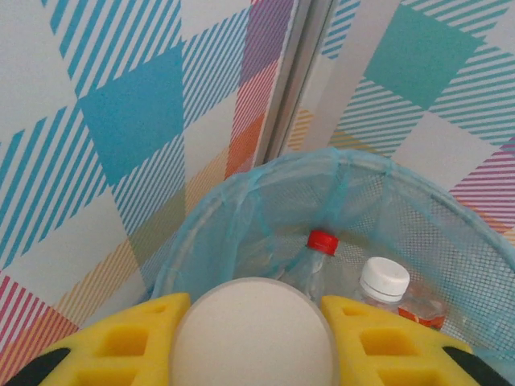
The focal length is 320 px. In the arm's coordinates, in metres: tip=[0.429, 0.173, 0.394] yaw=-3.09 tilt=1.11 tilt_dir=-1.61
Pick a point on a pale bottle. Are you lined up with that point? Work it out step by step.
Pale bottle: pixel (253, 342)
Spot straight below the gripper: (255, 313)
Gap right in the image ≈ -0.005 m
Gap up in the image ≈ -0.012 m
Image right, in the arm's axes = (cos(yaw), sin(yaw)) = (cos(-3.09), sin(-3.09)) = (-0.999, -0.052)
Image up, in the arm's axes = (-sin(yaw), cos(yaw)) = (0.052, -0.999)
Move = gap right × image right + gap up × image up = -0.005 × (-0.999, -0.052) + (-0.012) × (0.052, -0.999) = (0.004, 0.012) m
Goal = tip + move = (0.429, 0.173) + (0.004, 0.012) = (0.433, 0.185) m
Length of the move = √(0.004² + 0.012²) = 0.013 m
Lined up (within 0.02 m)? 0.013 < 0.02, so yes
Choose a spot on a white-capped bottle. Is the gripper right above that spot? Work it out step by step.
White-capped bottle: pixel (383, 282)
Spot straight below the gripper: (255, 313)
Gap right in the image ≈ 0.109 m
Gap up in the image ≈ 0.053 m
Image right, in the arm's axes = (cos(yaw), sin(yaw)) = (cos(-3.09), sin(-3.09)) = (-0.999, -0.052)
Image up, in the arm's axes = (-sin(yaw), cos(yaw)) = (0.052, -0.999)
Move = gap right × image right + gap up × image up = 0.109 × (-0.999, -0.052) + 0.053 × (0.052, -0.999) = (-0.106, -0.059) m
Goal = tip + move = (0.429, 0.173) + (-0.106, -0.059) = (0.323, 0.114) m
Length of the move = √((-0.106)² + (-0.059)²) = 0.121 m
Lined up (within 0.02 m)? 0.121 ≥ 0.02, so no
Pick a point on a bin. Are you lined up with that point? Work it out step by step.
Bin: pixel (322, 158)
Spot straight below the gripper: (255, 313)
Gap right in the image ≈ 0.068 m
Gap up in the image ≈ 0.144 m
Image right, in the arm's axes = (cos(yaw), sin(yaw)) = (cos(-3.09), sin(-3.09)) = (-0.999, -0.052)
Image up, in the arm's axes = (-sin(yaw), cos(yaw)) = (0.052, -0.999)
Move = gap right × image right + gap up × image up = 0.068 × (-0.999, -0.052) + 0.144 × (0.052, -0.999) = (-0.060, -0.147) m
Goal = tip + move = (0.429, 0.173) + (-0.060, -0.147) = (0.369, 0.026) m
Length of the move = √((-0.060)² + (-0.147)²) = 0.159 m
Lined up (within 0.02 m)? 0.159 ≥ 0.02, so no
